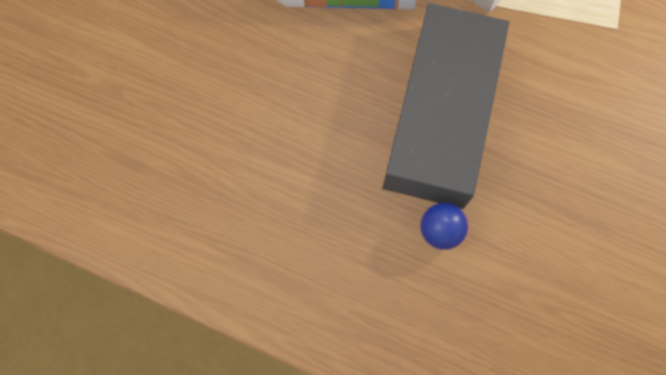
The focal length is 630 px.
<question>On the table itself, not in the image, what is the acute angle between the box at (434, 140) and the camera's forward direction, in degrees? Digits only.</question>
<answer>14</answer>
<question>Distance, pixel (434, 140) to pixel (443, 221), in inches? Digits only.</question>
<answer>2.7</answer>
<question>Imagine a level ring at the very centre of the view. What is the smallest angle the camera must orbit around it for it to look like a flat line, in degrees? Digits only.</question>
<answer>74</answer>
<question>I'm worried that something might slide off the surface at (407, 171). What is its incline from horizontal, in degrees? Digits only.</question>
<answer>0</answer>
